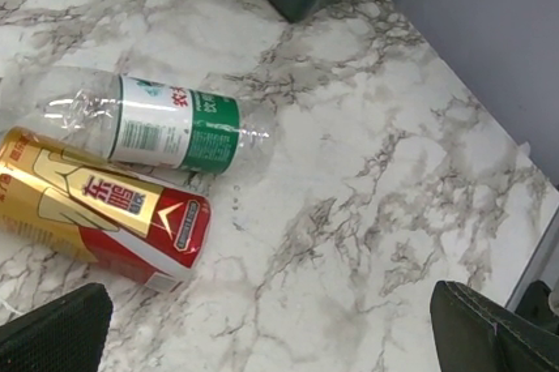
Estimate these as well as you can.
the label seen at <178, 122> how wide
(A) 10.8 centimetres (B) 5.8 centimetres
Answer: (B) 5.8 centimetres
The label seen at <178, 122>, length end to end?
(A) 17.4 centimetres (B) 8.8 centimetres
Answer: (B) 8.8 centimetres
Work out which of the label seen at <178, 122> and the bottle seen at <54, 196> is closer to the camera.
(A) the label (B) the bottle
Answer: (B) the bottle
